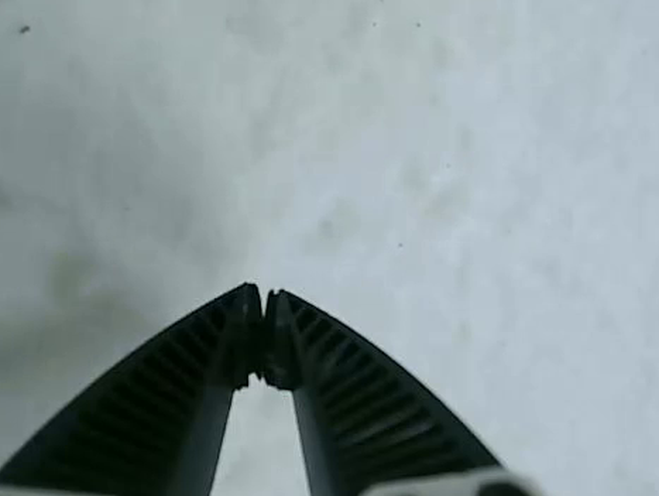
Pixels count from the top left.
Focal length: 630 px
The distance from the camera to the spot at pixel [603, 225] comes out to 22.1 cm.
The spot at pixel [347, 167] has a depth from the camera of 17.8 cm.
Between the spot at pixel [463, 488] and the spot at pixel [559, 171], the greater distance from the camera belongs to the spot at pixel [559, 171].
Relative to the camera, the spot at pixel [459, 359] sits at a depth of 19.7 cm.
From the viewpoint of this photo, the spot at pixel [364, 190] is 18.1 cm away.
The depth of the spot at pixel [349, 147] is 17.8 cm.
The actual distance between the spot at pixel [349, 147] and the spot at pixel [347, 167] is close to 0.6 cm.
